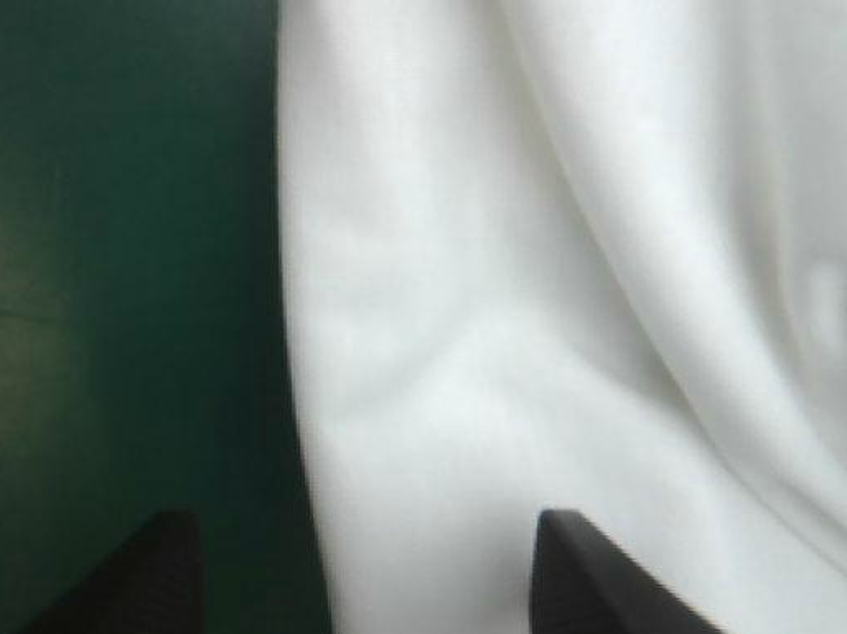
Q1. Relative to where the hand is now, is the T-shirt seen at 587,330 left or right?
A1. right

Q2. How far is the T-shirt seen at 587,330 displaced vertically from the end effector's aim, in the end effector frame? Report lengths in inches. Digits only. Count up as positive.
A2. +1.0

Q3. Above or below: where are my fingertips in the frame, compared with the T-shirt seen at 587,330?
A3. below

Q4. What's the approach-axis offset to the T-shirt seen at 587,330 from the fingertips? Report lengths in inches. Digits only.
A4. 1.3

